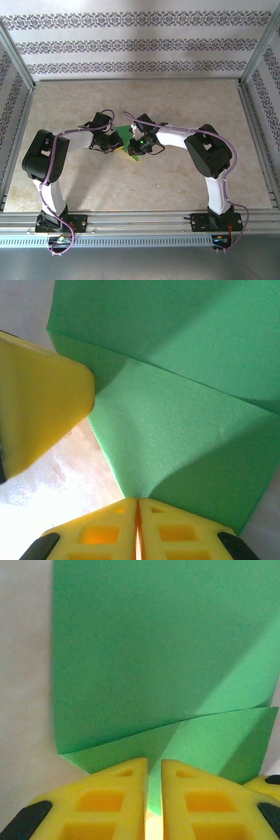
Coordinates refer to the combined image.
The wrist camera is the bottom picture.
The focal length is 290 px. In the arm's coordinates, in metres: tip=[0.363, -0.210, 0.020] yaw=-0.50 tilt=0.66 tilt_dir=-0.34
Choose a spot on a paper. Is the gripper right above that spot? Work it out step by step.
Paper: at (179, 616)
Where the gripper would land: (146, 764)
Error right in the image ≈ 0.013 m
Error up in the image ≈ 0.049 m
Image right, in the arm's axes = (cos(yaw), sin(yaw)) = (cos(-0.50), sin(-0.50)) = (0.878, -0.479)
Image up, in the arm's axes = (-sin(yaw), cos(yaw)) = (0.479, 0.878)
Move = error right × image right + error up × image up = 0.013 × (0.878, -0.479) + 0.049 × (0.479, 0.878) = (0.035, 0.037) m
Target = tip + move = (0.363, -0.210) + (0.035, 0.037) = (0.398, -0.173) m
Length of the move = √(0.035² + 0.037²) = 0.051 m
Lined up (within 0.02 m)? 0.051 ≥ 0.02, so no
